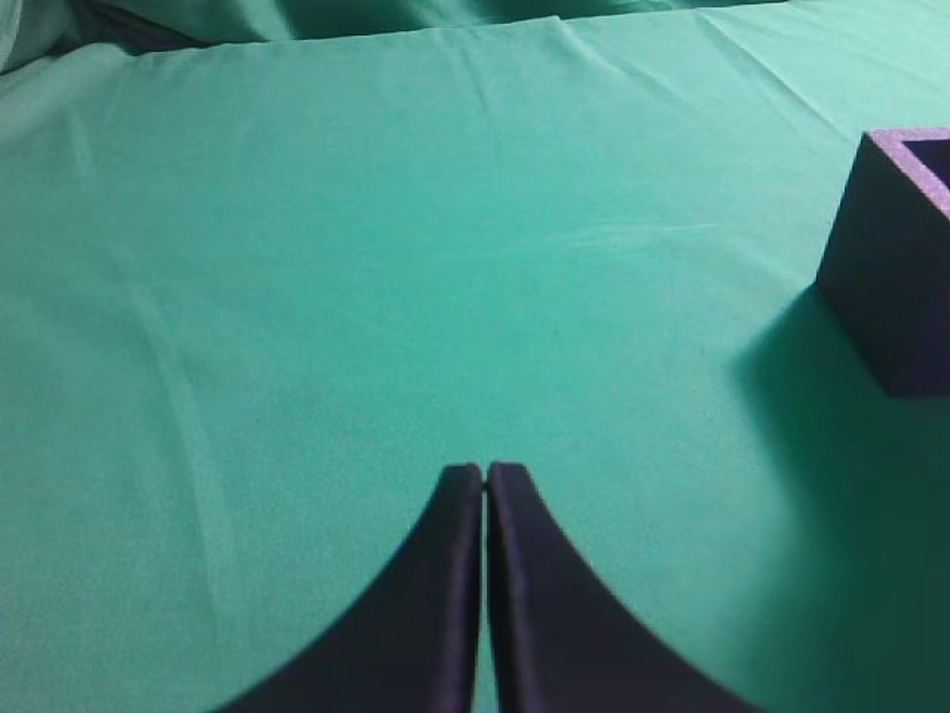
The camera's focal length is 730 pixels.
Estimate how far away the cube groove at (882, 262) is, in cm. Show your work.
True span ≈ 10.5 cm
Opposite edges: (882, 131), (882, 388)
Apparent span = 388 − 131 = 257 px
Depth = focal length × true span ÷ apparent span = 730 × 10.5 ÷ 257 = 29.8 cm
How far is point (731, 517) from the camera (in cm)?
25.8
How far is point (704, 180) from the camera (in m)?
0.429
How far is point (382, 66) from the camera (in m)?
0.577
